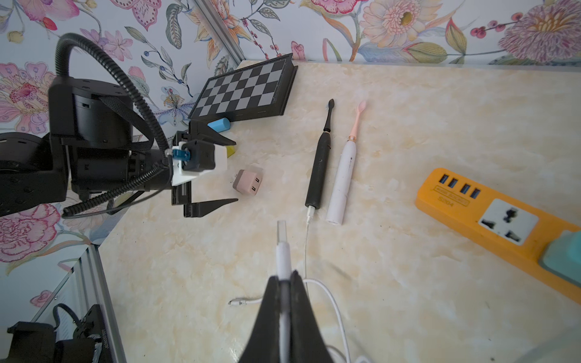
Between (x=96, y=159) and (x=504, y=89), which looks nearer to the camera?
(x=96, y=159)

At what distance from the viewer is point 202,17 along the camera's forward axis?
64.0 centimetres

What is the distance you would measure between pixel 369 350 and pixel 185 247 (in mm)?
366

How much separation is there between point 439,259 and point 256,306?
253mm

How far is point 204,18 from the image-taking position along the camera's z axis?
644mm

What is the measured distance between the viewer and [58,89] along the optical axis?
18.8 centimetres

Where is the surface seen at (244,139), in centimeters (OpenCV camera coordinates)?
(-9.6, -7.9, 50.2)

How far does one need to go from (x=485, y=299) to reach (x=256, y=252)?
0.953ft

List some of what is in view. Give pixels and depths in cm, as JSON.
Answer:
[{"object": "blue port", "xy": [464, 188], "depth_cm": 23.4}, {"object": "orange power strip", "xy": [456, 204], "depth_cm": 23.0}]

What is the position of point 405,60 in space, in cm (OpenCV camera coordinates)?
(24.8, -21.6, 41.3)

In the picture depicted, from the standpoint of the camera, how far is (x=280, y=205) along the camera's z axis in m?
0.370

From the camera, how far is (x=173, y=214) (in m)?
0.497

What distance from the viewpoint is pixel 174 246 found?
1.466ft

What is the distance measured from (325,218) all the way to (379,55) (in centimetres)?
35.2

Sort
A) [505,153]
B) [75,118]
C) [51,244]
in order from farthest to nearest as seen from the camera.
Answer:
[51,244] > [505,153] > [75,118]

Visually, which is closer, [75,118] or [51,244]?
[75,118]

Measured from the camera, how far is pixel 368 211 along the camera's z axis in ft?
0.976

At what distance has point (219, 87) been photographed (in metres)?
0.606
